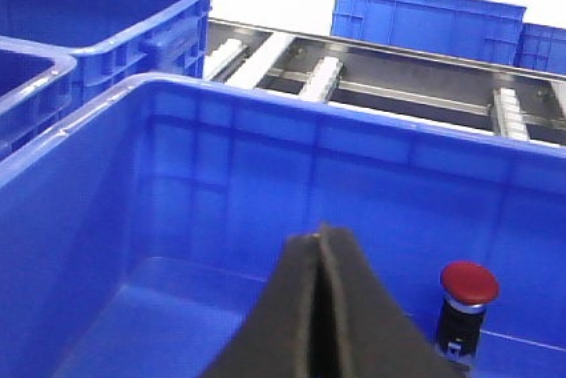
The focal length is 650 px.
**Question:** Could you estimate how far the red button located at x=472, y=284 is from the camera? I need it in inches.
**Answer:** 16.6 in

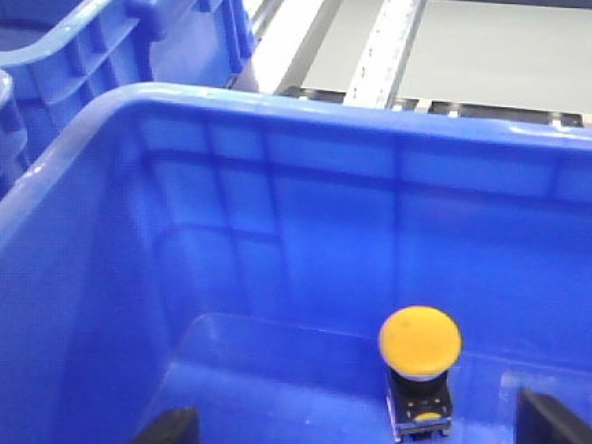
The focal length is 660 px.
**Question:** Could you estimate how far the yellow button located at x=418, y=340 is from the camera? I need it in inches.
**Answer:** 11.9 in

